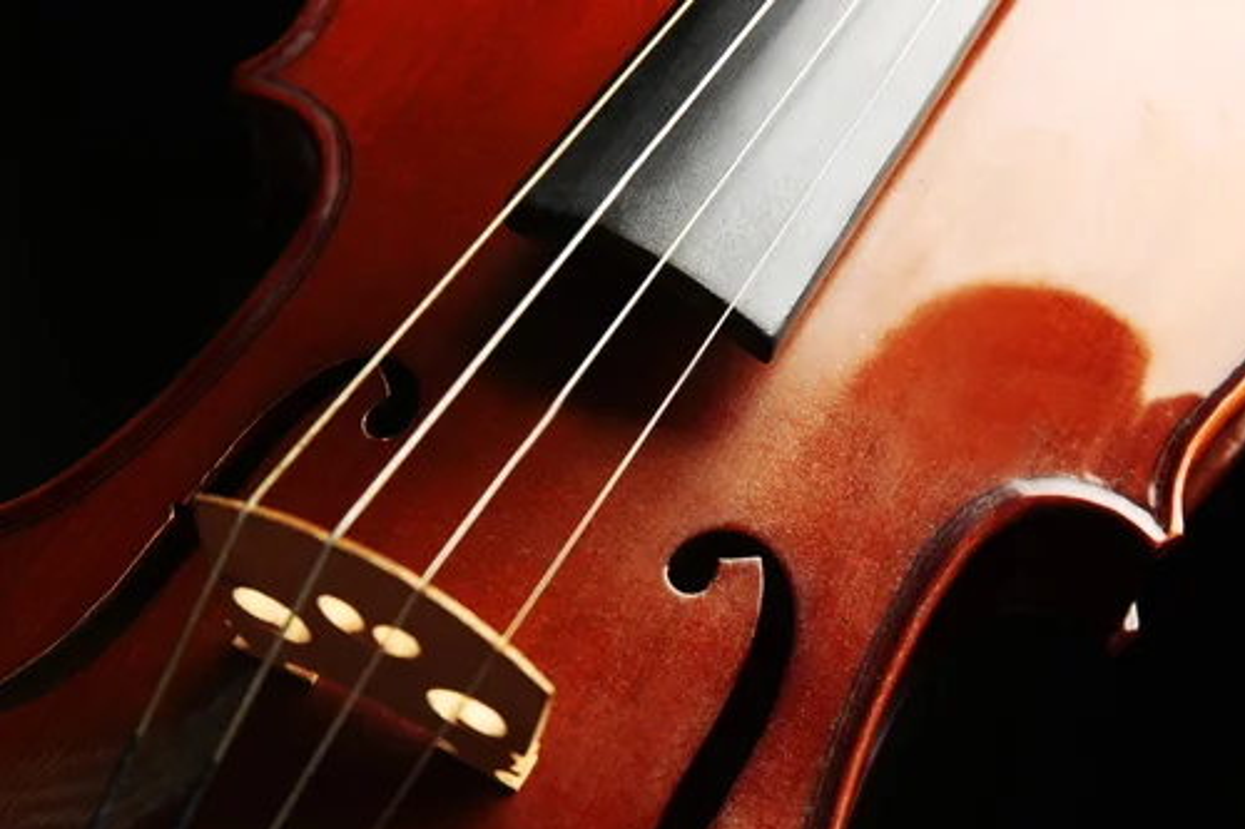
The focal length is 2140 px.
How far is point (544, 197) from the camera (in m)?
0.250
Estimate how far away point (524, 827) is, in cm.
22.1
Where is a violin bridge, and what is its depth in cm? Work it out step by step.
Pixel: (369, 628)
Edges: (192, 506), (539, 738)
Apparent size = √((539 - 192)² + (738 - 506)²) = 417 px
True size ≈ 4.1 cm
Depth = focal length · true size / apparent size = 2140 · 4.1 / 417 = 21.0 cm
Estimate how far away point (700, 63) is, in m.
0.265
